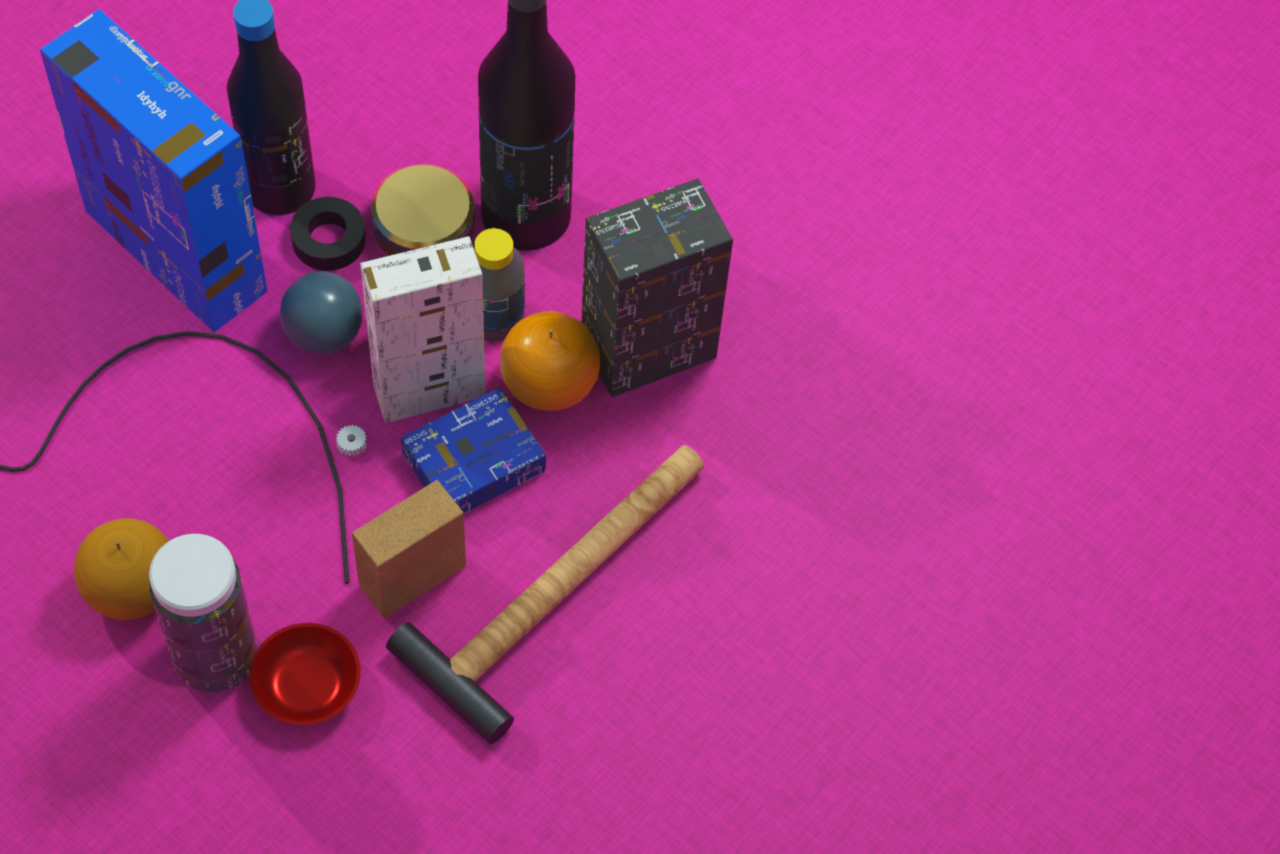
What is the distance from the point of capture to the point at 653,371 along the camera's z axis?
1.906 meters

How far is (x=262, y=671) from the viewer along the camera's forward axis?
5.810 ft

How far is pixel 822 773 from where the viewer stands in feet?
5.789

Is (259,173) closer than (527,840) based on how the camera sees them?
No

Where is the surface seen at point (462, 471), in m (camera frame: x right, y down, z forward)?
(-0.138, 0.035, 1.842)

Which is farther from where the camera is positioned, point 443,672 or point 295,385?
point 295,385

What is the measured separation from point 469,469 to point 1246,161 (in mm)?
742

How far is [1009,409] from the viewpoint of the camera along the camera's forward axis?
1924 mm

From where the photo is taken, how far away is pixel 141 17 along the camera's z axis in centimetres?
207.9

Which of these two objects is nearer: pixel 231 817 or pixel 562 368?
pixel 231 817

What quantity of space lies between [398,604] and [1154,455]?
0.619 meters

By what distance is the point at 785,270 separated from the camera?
1.980 m

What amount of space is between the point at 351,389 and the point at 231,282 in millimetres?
128

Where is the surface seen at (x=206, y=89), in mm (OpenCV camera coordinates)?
(-375, -292, 2044)

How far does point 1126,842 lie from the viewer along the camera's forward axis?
1749 millimetres

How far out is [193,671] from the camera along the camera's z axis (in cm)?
173.7

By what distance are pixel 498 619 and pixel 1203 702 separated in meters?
0.542

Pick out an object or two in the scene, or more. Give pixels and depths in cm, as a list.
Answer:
- box [425, 328]: 178.7 cm
